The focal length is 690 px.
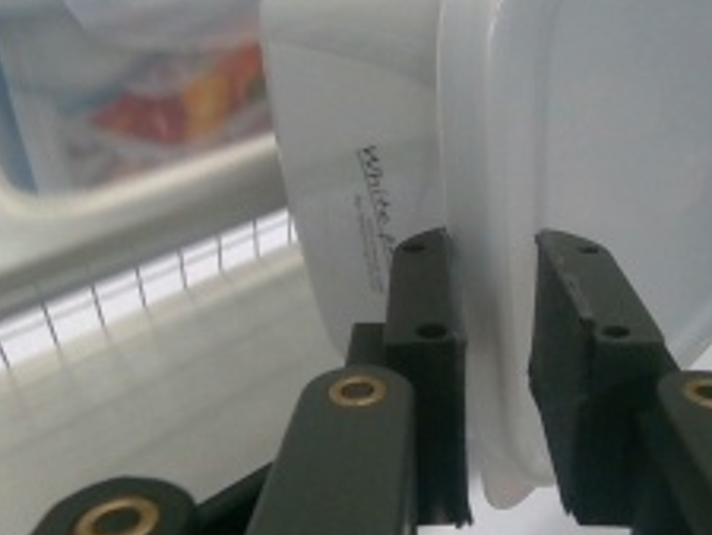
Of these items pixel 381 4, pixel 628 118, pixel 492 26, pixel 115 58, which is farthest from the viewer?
pixel 115 58

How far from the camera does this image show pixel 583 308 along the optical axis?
0.084m

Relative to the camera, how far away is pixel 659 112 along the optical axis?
15.2 cm

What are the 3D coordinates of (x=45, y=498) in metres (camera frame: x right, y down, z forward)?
(-0.140, 0.106, 0.327)

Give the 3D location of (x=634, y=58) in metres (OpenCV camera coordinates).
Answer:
(0.058, -0.044, 0.139)

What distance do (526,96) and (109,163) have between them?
116 mm

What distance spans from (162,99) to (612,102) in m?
0.110

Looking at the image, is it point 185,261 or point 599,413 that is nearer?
point 599,413

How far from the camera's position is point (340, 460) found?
0.063 meters

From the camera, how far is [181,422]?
1.182ft

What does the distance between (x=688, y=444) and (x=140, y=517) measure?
5.2 centimetres

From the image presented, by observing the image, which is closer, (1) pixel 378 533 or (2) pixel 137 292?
(1) pixel 378 533

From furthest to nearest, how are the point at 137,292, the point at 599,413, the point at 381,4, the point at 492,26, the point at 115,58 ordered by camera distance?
the point at 137,292
the point at 115,58
the point at 381,4
the point at 492,26
the point at 599,413

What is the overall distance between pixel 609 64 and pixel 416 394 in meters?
0.087

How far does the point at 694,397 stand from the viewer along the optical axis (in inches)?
2.76

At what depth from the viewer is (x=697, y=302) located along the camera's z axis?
0.613 feet

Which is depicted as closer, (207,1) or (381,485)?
(381,485)

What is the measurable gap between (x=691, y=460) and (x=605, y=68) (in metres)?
0.094

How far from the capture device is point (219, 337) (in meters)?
0.403

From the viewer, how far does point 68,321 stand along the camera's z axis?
16.43 inches

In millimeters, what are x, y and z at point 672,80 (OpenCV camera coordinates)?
(72, -43, 151)

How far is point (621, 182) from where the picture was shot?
0.152 meters

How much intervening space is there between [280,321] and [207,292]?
4.9cm
